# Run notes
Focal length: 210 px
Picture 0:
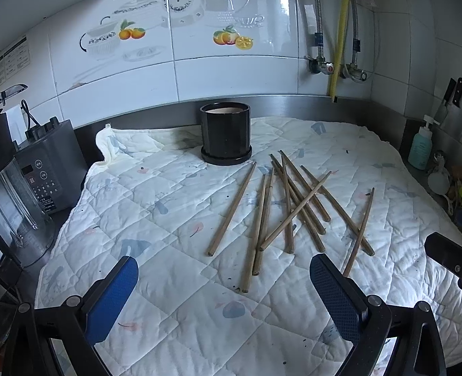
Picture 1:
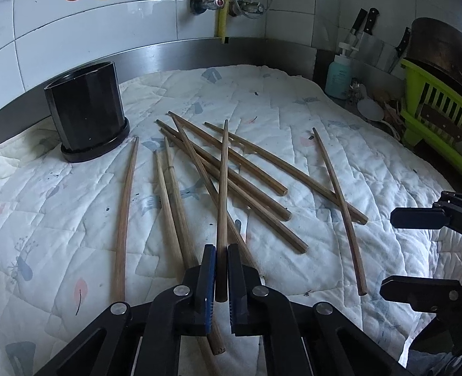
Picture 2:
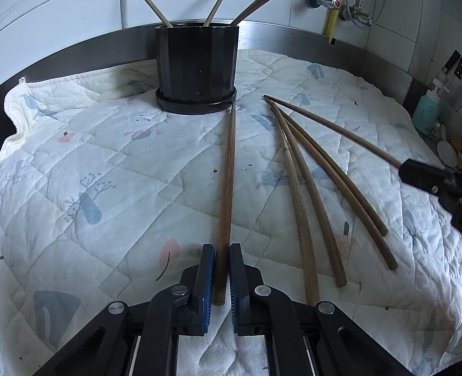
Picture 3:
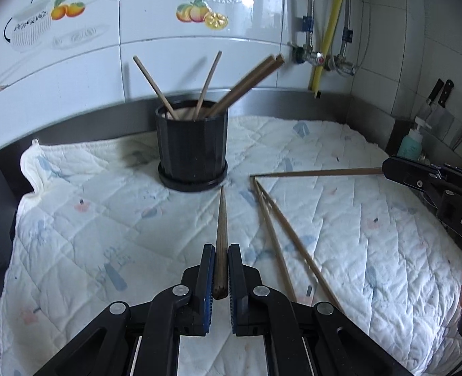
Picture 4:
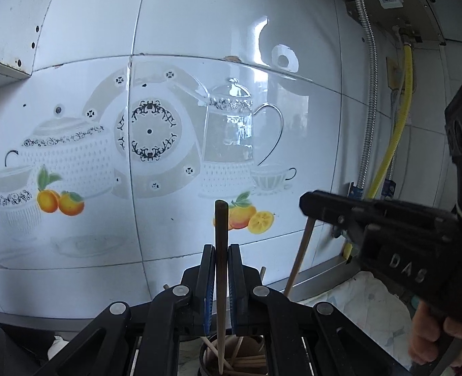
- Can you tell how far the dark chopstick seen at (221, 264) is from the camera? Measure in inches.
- Looks like 4.6 inches.
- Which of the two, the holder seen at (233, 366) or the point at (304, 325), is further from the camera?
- It's the holder seen at (233, 366).
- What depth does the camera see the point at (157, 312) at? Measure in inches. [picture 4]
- Estimated at 2.5 inches.
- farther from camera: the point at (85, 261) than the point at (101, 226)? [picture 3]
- No.
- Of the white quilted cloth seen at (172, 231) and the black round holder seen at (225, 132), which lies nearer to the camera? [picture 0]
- Going with the white quilted cloth.
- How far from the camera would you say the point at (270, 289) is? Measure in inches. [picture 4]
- 3.1 inches from the camera.
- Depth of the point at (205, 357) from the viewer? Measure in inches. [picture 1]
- Estimated at 3.5 inches.
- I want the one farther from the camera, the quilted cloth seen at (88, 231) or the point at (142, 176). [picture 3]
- The point at (142, 176), I'd say.
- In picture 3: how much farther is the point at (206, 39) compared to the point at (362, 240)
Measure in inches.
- My estimate is 2.8 inches.
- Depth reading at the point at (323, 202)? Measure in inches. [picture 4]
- The depth is 5.3 inches.
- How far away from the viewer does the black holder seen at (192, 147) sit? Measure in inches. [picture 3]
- Roughly 10.5 inches from the viewpoint.
